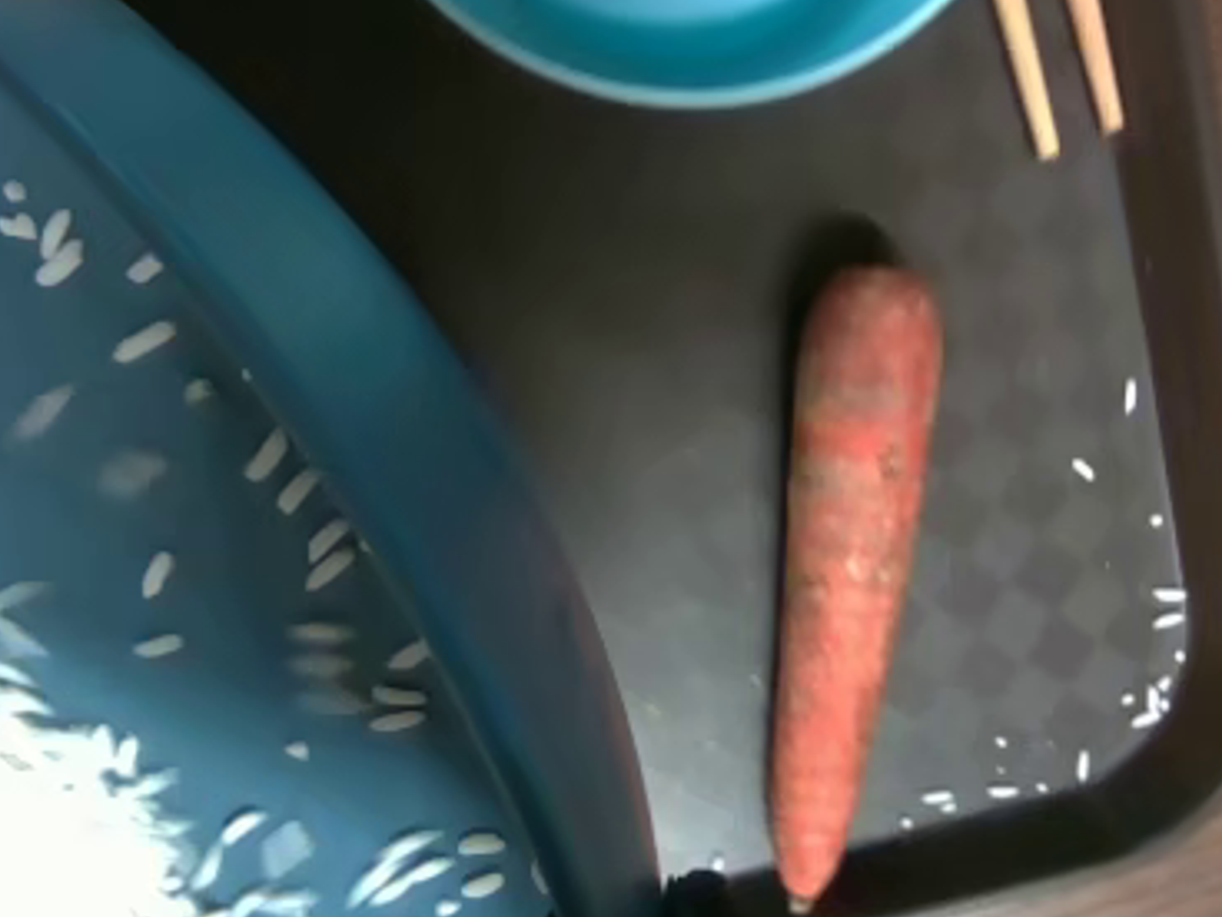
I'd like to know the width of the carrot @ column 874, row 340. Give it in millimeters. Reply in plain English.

The real width of the carrot @ column 874, row 340 is roughly 22 mm.

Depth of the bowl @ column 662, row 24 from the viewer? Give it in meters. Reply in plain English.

The bowl @ column 662, row 24 has a depth from the camera of 0.198 m.

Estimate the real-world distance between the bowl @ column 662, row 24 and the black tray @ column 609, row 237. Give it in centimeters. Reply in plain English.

Measured point to point, the bowl @ column 662, row 24 and the black tray @ column 609, row 237 are 4.0 cm apart.

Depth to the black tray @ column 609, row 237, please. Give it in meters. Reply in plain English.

The camera sees the black tray @ column 609, row 237 at a depth of 0.215 m.

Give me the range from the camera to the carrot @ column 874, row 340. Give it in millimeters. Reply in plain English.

From the viewpoint of this photo, the carrot @ column 874, row 340 is 197 mm away.

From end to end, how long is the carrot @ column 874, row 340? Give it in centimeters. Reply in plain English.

In the real world, the longest dimension of the carrot @ column 874, row 340 is about 12.7 cm.

